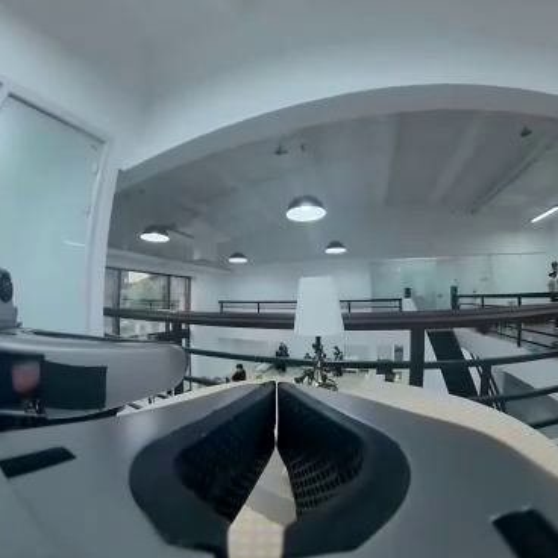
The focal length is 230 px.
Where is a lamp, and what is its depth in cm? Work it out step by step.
Position in the image: (319, 322)
Edges: (296, 332), (341, 332)
Span in the image = 341 - 296 = 45 px
True span ≈ 13.2 cm
Depth = focal length · true span / span in the image = 230 · 13.2 / 45 = 67.5 cm
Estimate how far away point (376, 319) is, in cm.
92.9
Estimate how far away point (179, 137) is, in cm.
140.0
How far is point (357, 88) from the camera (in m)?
0.981
